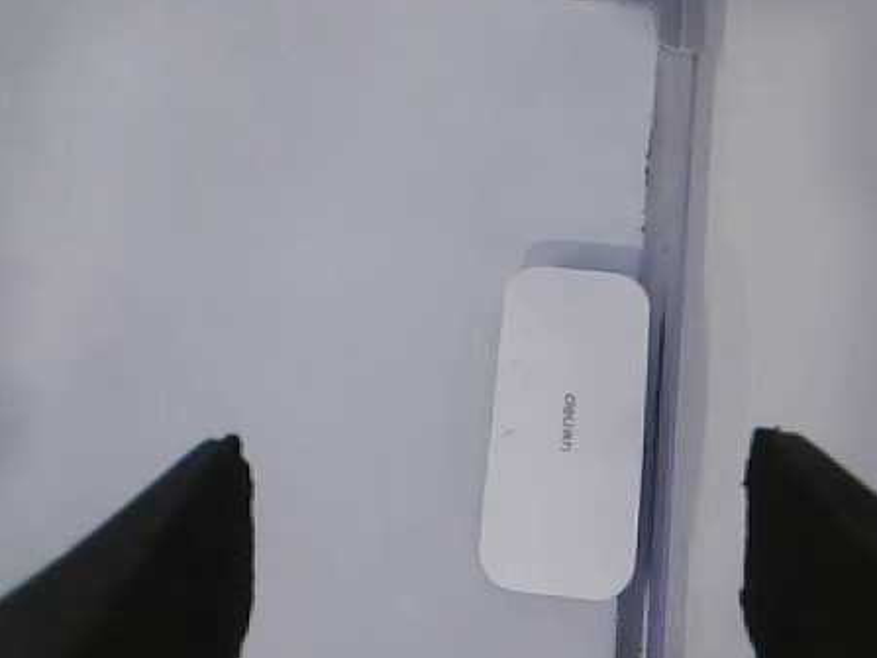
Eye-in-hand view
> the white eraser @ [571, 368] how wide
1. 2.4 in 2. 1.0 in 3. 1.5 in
1
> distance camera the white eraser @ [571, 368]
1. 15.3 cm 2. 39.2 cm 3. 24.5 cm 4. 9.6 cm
2
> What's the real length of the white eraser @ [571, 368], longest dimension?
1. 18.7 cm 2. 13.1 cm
2
